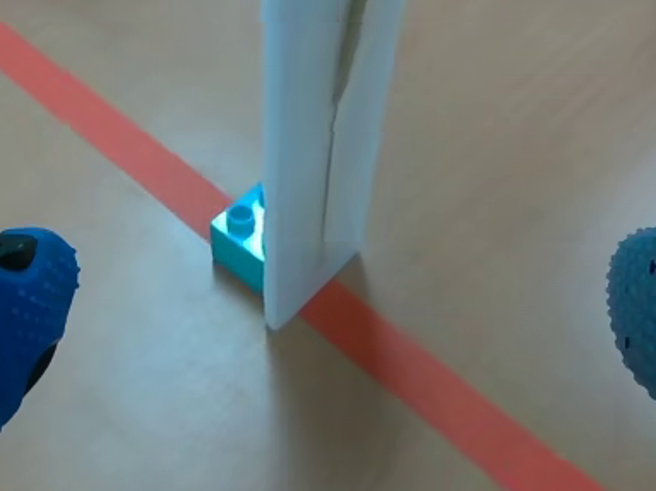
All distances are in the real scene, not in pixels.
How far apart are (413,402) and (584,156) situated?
0.135 metres

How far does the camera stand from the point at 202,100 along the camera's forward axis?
28.1 cm

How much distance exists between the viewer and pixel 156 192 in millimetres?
250

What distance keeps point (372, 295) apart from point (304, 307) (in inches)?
0.95

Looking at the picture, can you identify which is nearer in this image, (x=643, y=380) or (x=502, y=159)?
(x=643, y=380)

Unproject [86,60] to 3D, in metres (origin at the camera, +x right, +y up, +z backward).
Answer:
(-0.106, 0.082, -0.289)

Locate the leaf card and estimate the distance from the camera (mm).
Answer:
[334,60], 156 mm

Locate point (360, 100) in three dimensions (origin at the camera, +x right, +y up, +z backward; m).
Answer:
(0.008, 0.039, -0.179)

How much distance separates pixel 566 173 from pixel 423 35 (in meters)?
0.097

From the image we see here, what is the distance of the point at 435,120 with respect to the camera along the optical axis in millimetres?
286

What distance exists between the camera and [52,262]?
0.099 meters

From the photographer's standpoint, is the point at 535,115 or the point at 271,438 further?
the point at 535,115

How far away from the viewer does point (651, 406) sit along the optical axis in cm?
21.9

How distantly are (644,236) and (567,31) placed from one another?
0.261 m

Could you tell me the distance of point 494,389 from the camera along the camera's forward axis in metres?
0.218

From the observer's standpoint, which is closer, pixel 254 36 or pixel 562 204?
pixel 562 204

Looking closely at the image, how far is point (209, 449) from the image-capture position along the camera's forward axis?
7.78 inches

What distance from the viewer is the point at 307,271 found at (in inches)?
8.47
